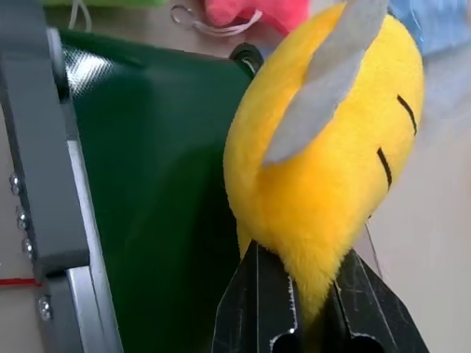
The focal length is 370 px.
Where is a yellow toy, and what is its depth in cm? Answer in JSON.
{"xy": [361, 106], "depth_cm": 8.6}
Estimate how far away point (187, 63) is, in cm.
14.6
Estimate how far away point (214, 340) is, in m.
0.063
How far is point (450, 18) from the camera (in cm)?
44.6
